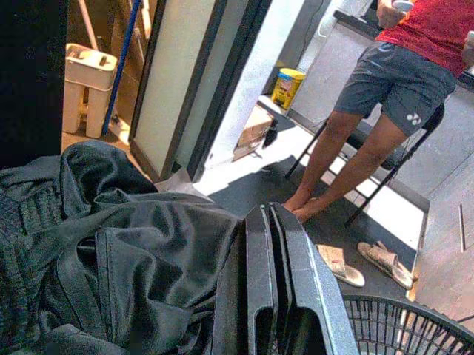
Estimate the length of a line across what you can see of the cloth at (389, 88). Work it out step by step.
Physical span ≈ 32.6 cm
Edges: (354, 70), (433, 112)
Span in the image = sqrt((433 - 354)^2 + (112 - 70)^2) = 89 px
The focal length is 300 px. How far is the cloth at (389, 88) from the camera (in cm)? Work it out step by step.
Depth = focal length * physical span / span in the image = 300 * 32.6 / 89 = 109.9 cm
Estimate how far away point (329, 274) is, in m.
0.077
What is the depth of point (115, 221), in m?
0.294
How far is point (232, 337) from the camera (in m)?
0.063
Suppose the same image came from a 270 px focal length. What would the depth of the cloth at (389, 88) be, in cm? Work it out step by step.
Depth = focal length * physical span / span in the image = 270 * 32.6 / 89 = 98.9 cm
